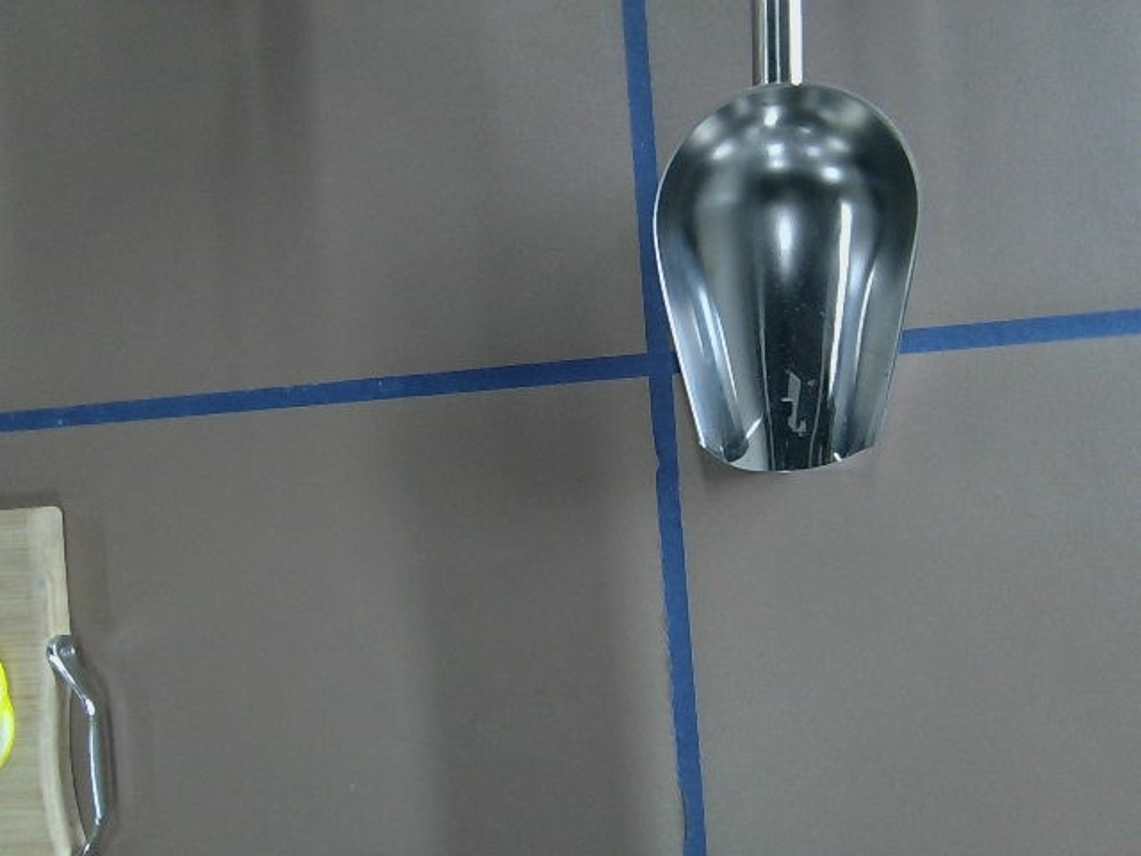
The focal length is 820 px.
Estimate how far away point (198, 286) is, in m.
0.387
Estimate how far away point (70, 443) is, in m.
0.397
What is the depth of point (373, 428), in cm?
37.4
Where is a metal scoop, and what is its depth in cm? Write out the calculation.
Location: (787, 286)
Edge pixels: (655, 236), (915, 236)
Apparent size = 915 − 655 = 260 px
Real size ≈ 9.7 cm
Depth = focal length × real size / apparent size = 820 × 9.7 / 260 = 30.6 cm
